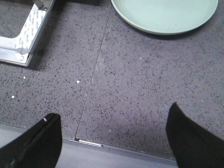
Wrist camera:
<question>How big a vertical shift, in the gripper frame, aims the gripper at the pale green plate at (164, 9)?</question>
<answer>0.066 meters up.</answer>
<question>Does reaching the pale green plate at (164, 9) mean moving the hand left or right?</question>
<answer>Right.</answer>
<question>How far should I advance the hand so its fingertips are level with the pale green plate at (164, 9)?</question>
<answer>Approx. 0.274 meters.</answer>
